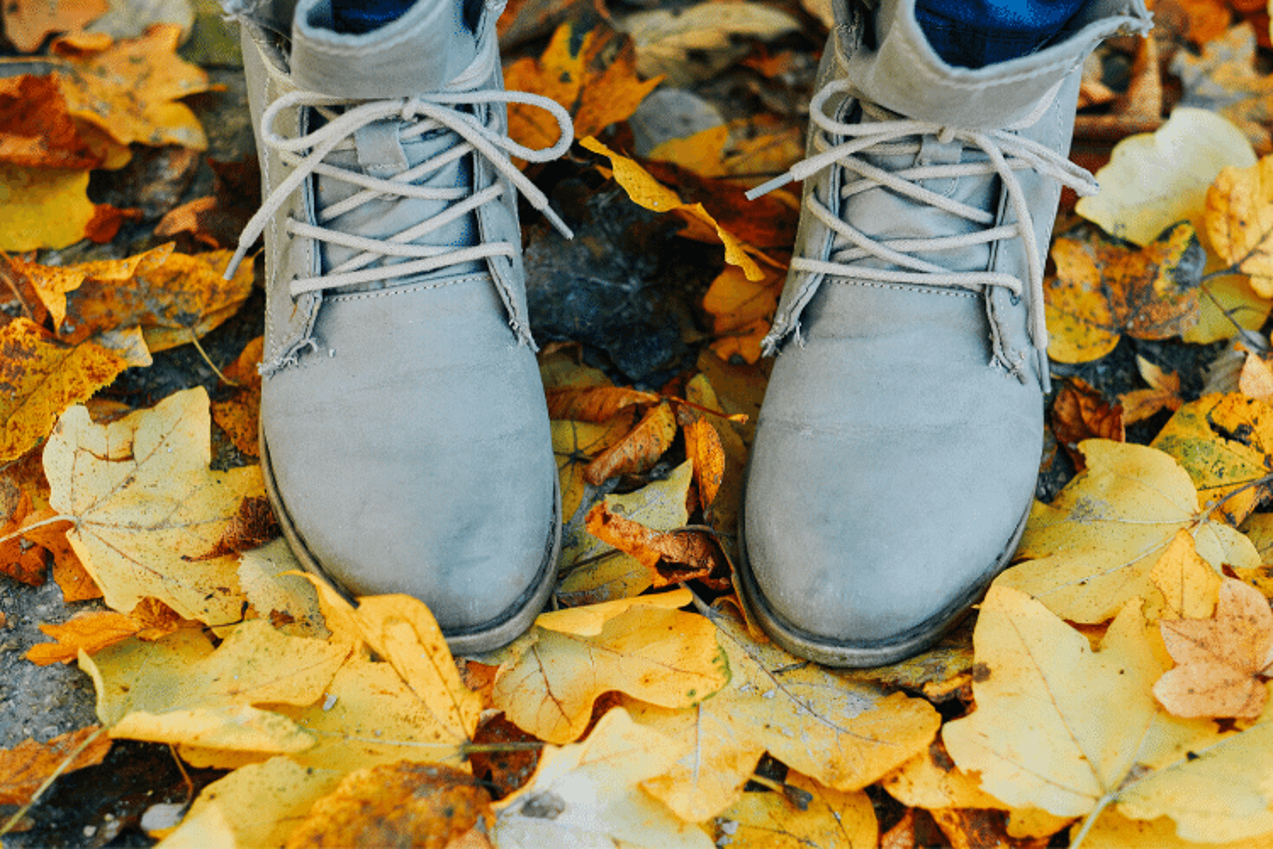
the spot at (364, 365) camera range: 39.6 cm.
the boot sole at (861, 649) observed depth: 38.4 cm.
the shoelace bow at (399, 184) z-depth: 39.3 cm.
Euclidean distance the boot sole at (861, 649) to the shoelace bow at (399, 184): 21.2 cm.
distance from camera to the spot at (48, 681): 39.1 cm.
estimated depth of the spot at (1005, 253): 40.7 cm.
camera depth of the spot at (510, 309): 41.0 cm.
